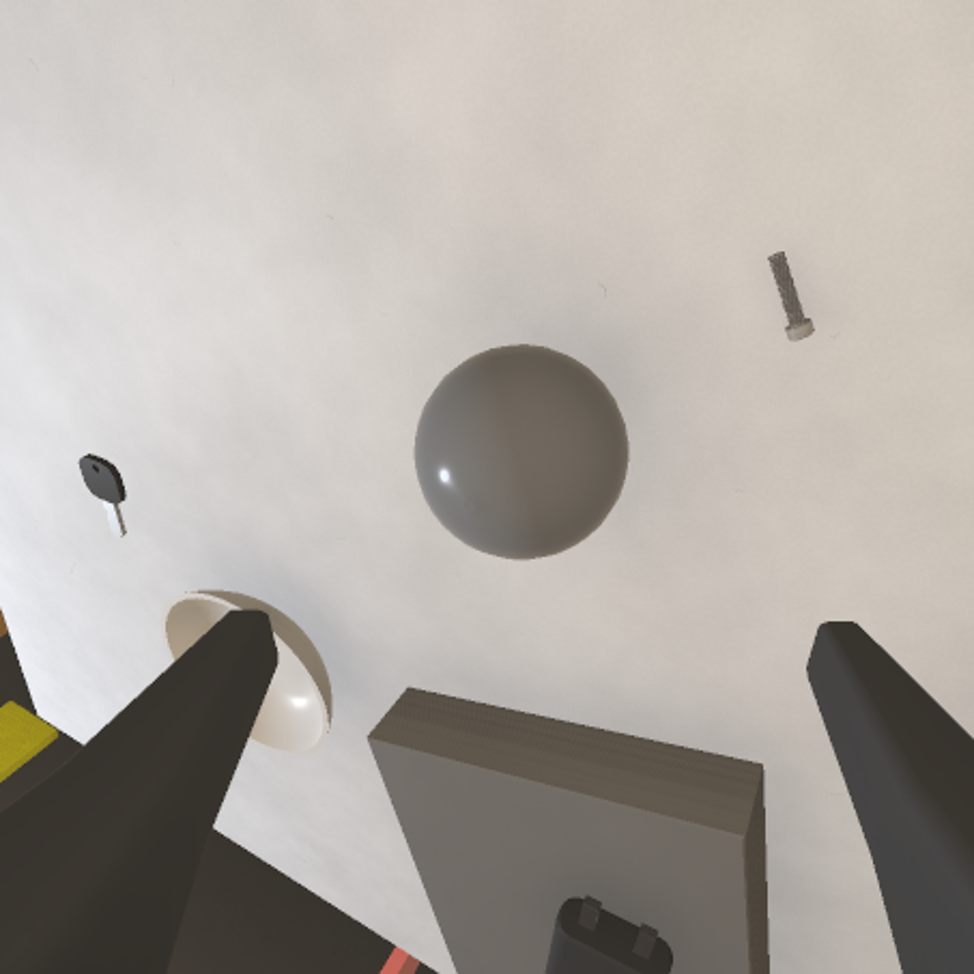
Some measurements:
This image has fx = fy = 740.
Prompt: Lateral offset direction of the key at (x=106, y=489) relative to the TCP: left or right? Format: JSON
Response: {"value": "left"}

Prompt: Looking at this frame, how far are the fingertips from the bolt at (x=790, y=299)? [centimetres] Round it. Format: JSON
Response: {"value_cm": 11}

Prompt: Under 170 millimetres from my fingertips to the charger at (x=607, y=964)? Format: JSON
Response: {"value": false}

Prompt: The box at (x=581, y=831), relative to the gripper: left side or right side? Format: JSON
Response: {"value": "right"}

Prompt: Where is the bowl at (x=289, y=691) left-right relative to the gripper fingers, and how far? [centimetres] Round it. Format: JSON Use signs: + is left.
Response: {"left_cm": 13}

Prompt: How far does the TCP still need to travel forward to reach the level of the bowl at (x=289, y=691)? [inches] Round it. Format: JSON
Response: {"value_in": 6}

